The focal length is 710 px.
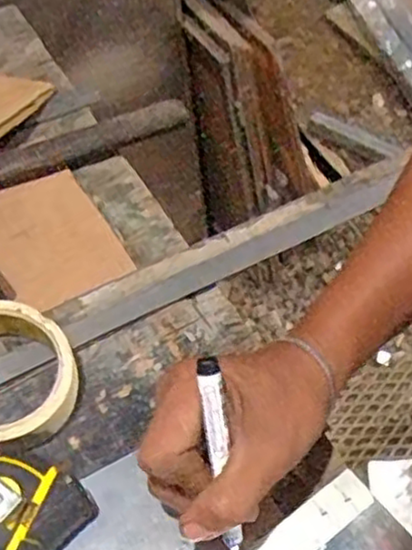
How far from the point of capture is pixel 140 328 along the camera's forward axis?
469 millimetres

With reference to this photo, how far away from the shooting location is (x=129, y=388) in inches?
17.37

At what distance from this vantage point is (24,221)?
1.737ft

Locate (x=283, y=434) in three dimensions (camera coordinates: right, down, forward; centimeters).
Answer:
(3.8, 7.9, 34.0)

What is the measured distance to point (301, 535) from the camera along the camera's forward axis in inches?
14.73

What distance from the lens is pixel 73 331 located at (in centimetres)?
46.5

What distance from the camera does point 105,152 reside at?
58.8 centimetres

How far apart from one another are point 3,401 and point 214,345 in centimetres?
14.1

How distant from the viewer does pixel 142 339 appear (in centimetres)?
46.4

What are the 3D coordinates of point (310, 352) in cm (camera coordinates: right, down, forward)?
(5.6, 4.2, 37.3)

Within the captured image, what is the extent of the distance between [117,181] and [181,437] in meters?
0.278

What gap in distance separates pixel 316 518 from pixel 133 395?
0.136m

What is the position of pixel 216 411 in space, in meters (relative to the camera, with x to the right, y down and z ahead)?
(0.005, 0.065, 0.327)

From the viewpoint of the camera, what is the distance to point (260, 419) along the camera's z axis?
0.343 meters

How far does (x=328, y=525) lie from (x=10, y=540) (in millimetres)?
173

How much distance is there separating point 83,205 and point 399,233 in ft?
0.810

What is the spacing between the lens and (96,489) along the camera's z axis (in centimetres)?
39.8
